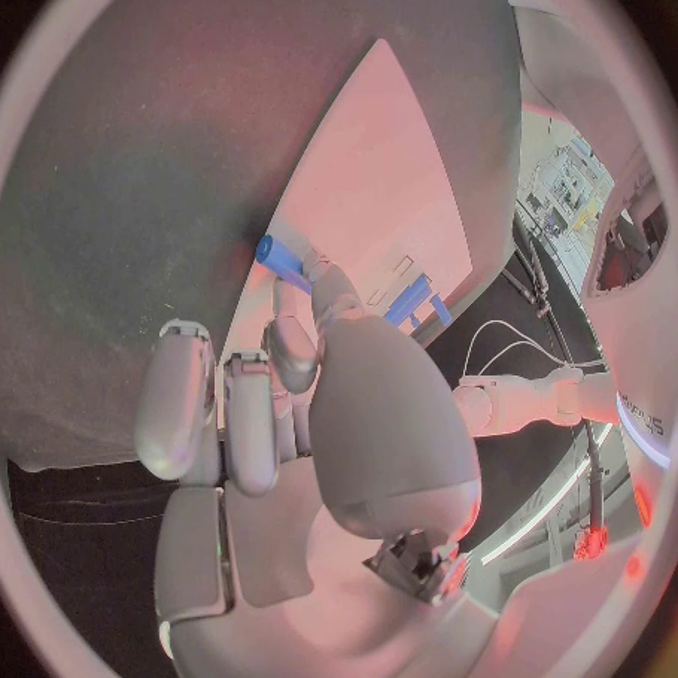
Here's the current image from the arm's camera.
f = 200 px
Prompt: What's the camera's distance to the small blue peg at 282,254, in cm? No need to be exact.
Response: approximately 11cm

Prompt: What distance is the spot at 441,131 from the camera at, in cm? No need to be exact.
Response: approximately 10cm

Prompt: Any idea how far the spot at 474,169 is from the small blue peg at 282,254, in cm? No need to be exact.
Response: approximately 19cm

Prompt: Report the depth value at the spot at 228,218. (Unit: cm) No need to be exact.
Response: approximately 9cm

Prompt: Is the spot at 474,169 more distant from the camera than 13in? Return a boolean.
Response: false

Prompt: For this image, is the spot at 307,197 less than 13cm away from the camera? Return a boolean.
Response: true

